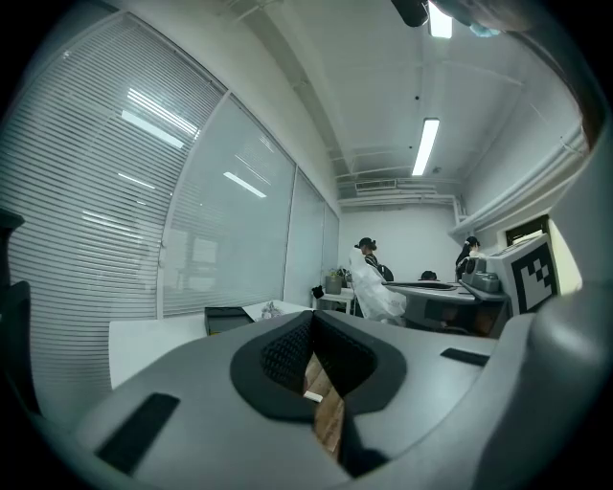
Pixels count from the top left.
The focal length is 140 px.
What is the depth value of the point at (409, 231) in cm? 296 cm
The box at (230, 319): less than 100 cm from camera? yes
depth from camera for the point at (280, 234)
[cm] 137 cm
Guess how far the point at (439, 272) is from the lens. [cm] 252 cm
